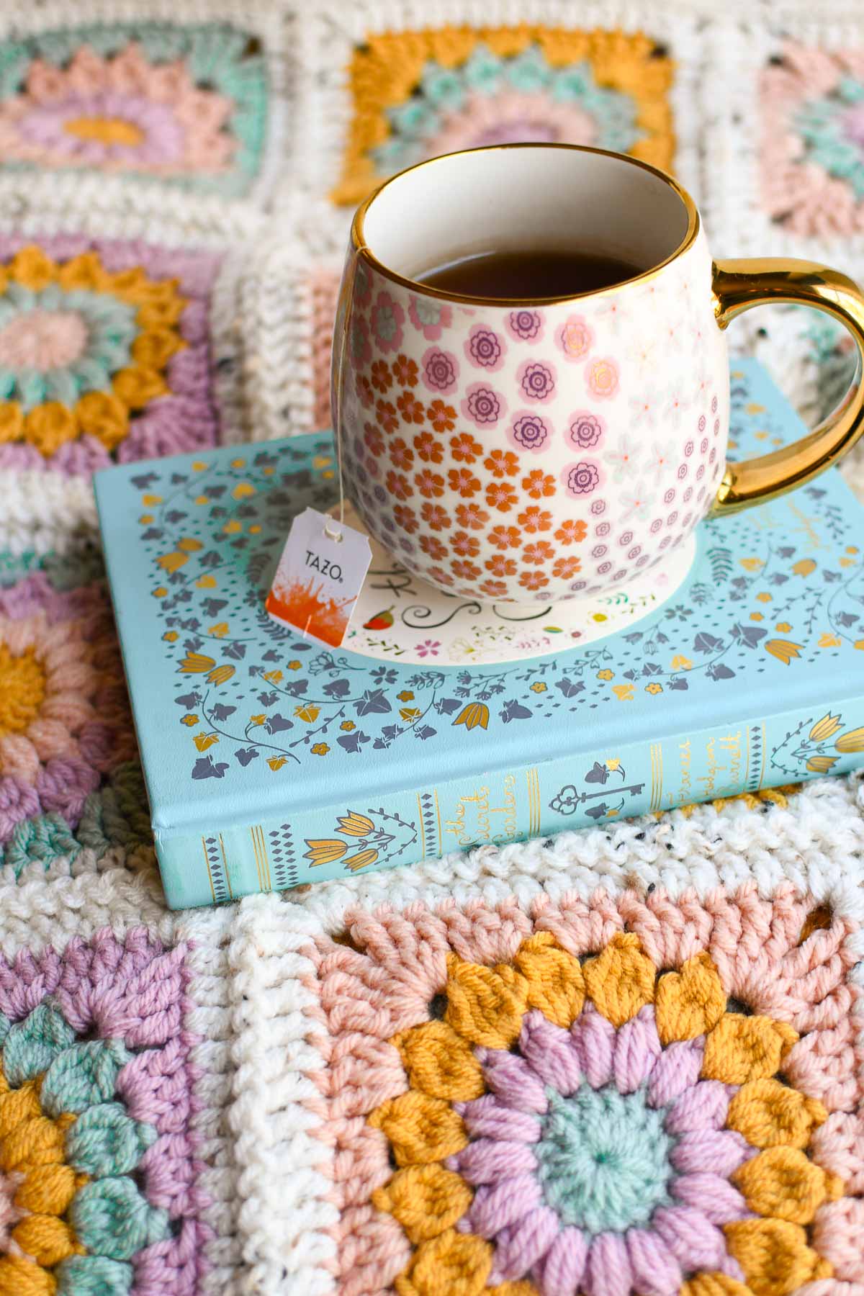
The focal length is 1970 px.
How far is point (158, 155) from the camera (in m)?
0.742
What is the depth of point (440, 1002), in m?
0.467
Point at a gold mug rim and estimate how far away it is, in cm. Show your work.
Location: (517, 302)
Edges: (351, 243), (698, 217)
Span in the image = √((698 - 351)² + (243 - 217)²) = 348 px
Actual span ≈ 8.3 cm
Distance from the camera = focal length × actual span / span in the image = 1970 × 8.3 / 348 = 47.0 cm
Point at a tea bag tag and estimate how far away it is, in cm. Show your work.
Location: (319, 577)
Edges: (307, 636), (330, 518)
Span in the image = √((330 - 307)² + (636 - 518)²) = 120 px
Actual span ≈ 3.1 cm
Distance from the camera = focal length × actual span / span in the image = 1970 × 3.1 / 120 = 50.9 cm
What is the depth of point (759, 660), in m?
0.497
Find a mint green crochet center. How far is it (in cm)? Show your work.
Location: (604, 1159)
Edges: (585, 1085), (622, 1231)
Span in the image = √((622 - 585)² + (1231 - 1085)²) = 151 px
Actual span ≈ 3.4 cm
Distance from the camera = focal length × actual span / span in the image = 1970 × 3.4 / 151 = 44.4 cm
